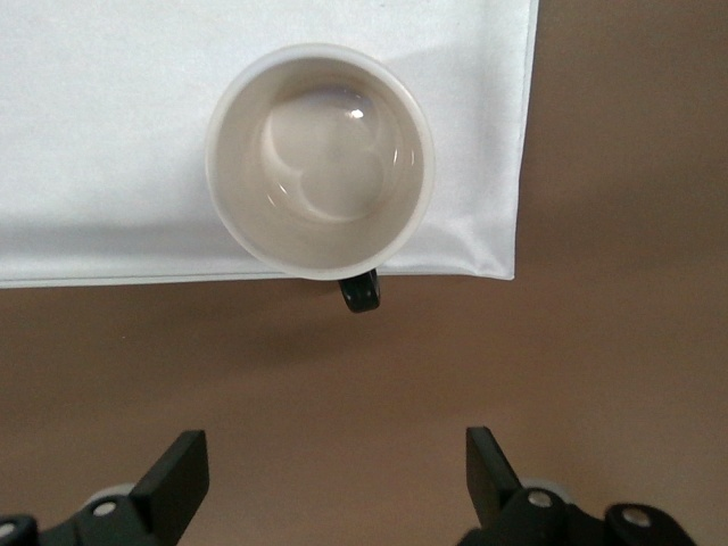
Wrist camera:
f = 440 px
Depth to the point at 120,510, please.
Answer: 10.2 cm
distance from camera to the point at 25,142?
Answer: 25.2 cm
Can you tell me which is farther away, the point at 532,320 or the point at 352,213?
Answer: The point at 532,320
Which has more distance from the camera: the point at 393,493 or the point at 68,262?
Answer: The point at 393,493
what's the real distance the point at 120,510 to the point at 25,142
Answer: 24.3 cm
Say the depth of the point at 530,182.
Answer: 27.0 cm
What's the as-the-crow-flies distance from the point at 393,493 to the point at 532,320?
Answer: 18.5 cm
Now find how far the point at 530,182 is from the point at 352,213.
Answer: 11.2 cm
